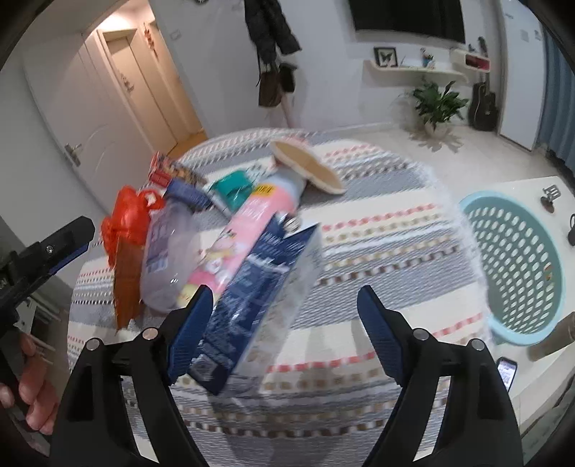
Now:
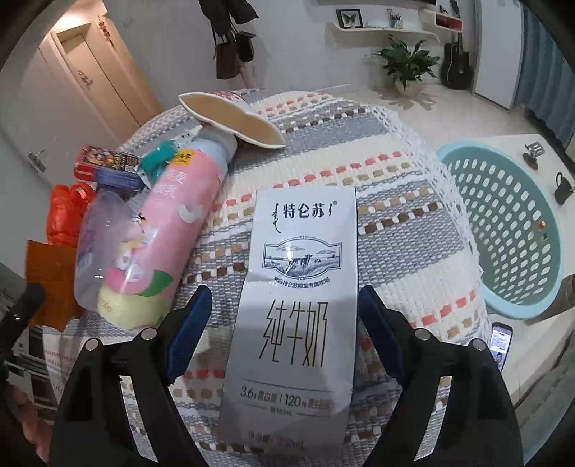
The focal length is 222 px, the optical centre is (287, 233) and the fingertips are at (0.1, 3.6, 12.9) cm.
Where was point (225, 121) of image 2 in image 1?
[302, 167]
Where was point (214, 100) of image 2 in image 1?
[296, 148]
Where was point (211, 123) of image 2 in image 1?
[291, 167]
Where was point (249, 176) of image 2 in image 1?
[316, 213]
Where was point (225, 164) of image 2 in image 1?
[296, 200]
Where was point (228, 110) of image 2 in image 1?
[306, 158]
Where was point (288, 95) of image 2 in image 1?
[343, 143]
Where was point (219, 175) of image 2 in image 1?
[292, 209]
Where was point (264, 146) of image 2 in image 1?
[330, 191]
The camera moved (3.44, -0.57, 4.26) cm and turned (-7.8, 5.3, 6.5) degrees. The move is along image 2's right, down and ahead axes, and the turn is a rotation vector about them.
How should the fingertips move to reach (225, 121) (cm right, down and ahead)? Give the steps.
Match in image 1: (302, 167)
Lens distortion: too large to triangulate
Depth ≈ 15.0 cm
Right of the camera ≈ -4.7 cm
Down from the camera ≈ -8.5 cm
Offset = (right, down, depth) − fingertips = (-4.7, -8.5, 15.0) − (0.1, 3.6, 12.9) = (-4.8, -12.1, 2.1) cm
Between the fingers? no
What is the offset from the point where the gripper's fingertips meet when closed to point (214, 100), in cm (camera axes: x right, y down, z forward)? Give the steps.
Match in image 1: (296, 148)
Lens distortion: too large to triangulate
Depth ≈ 13.7 cm
Right of the camera ≈ -5.4 cm
Down from the camera ≈ -9.9 cm
Offset = (right, down, depth) − fingertips = (-5.4, -9.9, 13.7) − (0.1, 3.6, 12.9) = (-5.5, -13.5, 0.8) cm
Between the fingers? no
